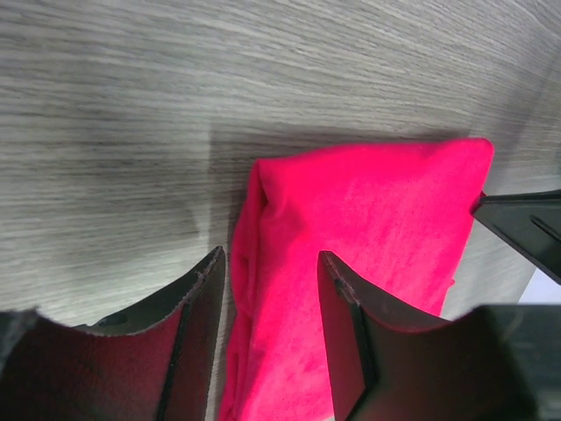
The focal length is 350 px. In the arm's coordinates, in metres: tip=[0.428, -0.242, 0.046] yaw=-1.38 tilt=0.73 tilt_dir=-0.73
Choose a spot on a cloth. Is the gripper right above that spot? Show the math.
Cloth: at (388, 206)
Spot straight below the gripper: (263, 246)
Error right in the picture: about 0.085 m
Error up in the picture: about -0.002 m
Picture right, in the arm's axes = (cos(yaw), sin(yaw)) = (cos(-1.38), sin(-1.38)) = (0.190, -0.982)
Picture up, in the arm's axes = (-sin(yaw), cos(yaw)) = (0.982, 0.190)
Move = error right * picture right + error up * picture up = 0.085 * (0.190, -0.982) + (-0.002) * (0.982, 0.190) = (0.014, -0.084) m
New position = tip + move = (0.428, -0.242) + (0.014, -0.084) = (0.442, -0.326) m
Distance to move = sqrt(0.014^2 + (-0.084)^2) = 0.085 m
Lined up (within 0.02 m)? 0.085 >= 0.02, so no
